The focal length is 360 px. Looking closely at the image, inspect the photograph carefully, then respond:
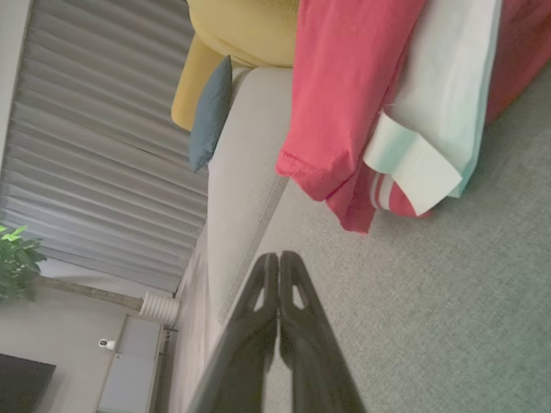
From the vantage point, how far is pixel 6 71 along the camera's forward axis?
327.8 centimetres

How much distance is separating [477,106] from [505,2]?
3.8 cm

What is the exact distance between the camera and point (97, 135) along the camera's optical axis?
3684mm

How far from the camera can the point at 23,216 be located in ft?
12.555

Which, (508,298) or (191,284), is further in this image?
(191,284)

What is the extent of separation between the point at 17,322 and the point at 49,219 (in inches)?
48.82

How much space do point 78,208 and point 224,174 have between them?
11.434ft

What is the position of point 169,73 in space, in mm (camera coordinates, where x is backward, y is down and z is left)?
(-3605, -1284, 1034)

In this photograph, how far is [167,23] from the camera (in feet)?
11.339

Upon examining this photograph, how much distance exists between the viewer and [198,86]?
9.261 feet

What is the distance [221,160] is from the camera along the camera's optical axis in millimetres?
1249

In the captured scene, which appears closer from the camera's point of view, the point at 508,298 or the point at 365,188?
the point at 508,298

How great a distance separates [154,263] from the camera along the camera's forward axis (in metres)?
4.261

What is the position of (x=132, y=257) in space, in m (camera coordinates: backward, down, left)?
(-4.196, 0.605, 1.679)

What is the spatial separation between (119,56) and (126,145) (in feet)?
2.750

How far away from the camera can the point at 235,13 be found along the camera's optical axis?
638mm

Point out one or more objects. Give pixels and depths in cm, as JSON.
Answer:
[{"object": "garment", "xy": [377, 60], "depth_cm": 17.7}]

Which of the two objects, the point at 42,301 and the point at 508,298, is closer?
the point at 508,298
